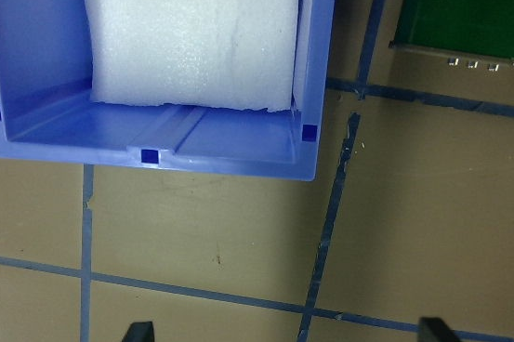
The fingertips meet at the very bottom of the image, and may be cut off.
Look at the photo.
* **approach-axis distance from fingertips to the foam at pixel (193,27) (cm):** 19.4
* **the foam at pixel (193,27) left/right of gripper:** left
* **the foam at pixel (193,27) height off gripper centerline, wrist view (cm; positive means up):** +15.4
